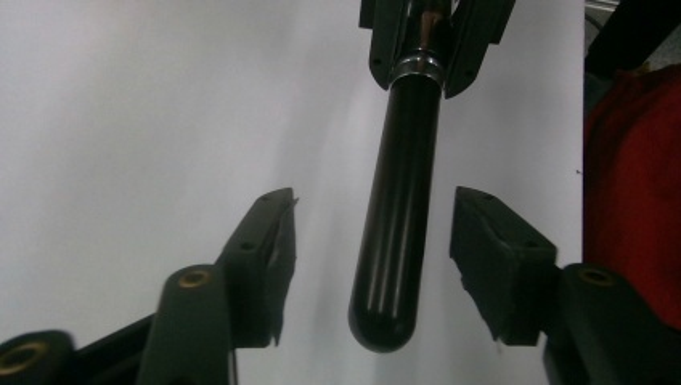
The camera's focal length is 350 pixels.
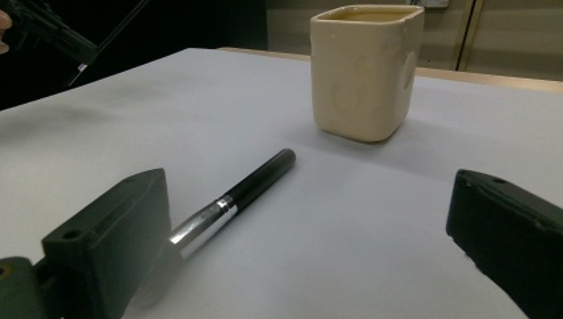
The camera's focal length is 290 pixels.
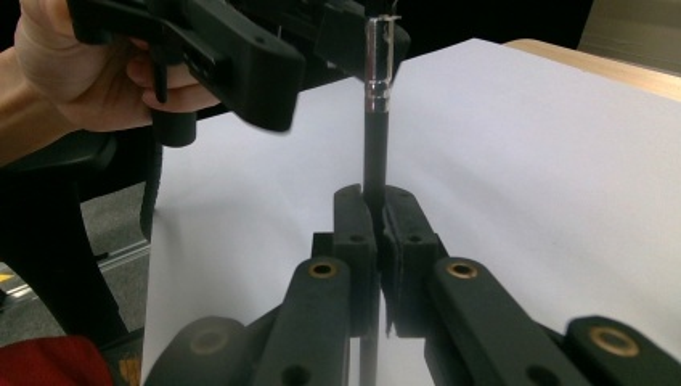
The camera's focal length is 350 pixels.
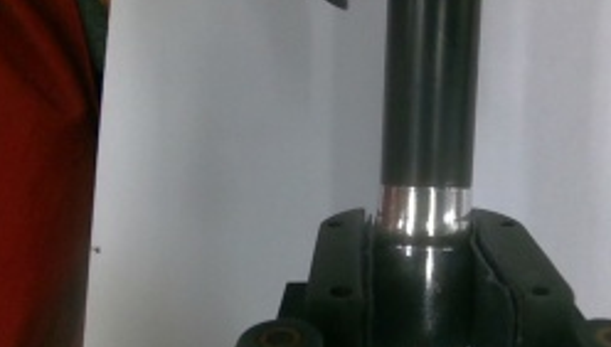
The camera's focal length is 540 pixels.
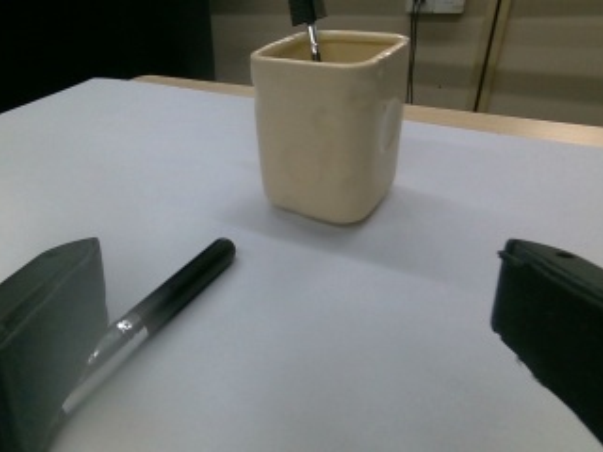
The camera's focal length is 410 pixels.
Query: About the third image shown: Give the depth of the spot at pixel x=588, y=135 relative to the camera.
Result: 312 mm.
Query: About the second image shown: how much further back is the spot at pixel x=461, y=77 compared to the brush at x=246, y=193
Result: 214 mm.
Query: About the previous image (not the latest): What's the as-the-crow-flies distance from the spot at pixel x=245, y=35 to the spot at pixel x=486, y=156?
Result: 83 mm.
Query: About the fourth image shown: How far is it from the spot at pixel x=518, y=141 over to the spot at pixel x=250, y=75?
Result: 84 mm.
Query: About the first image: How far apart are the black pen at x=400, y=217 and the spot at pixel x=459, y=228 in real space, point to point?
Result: 19 mm.
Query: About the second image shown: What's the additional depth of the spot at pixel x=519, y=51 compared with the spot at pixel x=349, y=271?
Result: 971 mm.
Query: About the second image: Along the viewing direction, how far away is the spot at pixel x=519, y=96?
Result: 325 mm.
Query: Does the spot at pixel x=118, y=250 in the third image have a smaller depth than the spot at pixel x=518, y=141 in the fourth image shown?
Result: No.
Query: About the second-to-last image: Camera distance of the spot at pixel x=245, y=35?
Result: 173 mm.
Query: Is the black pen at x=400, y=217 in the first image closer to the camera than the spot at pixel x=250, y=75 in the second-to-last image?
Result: Yes.
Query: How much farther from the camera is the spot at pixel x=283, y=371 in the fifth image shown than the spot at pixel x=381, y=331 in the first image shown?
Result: 115 mm.
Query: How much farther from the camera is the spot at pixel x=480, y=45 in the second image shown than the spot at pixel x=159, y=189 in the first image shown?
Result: 1044 mm.
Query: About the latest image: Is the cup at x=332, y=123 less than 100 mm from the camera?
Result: No.
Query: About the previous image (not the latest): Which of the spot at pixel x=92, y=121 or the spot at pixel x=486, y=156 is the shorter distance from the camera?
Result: The spot at pixel x=486, y=156.
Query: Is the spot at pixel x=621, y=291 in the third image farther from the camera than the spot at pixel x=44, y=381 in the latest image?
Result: Yes.
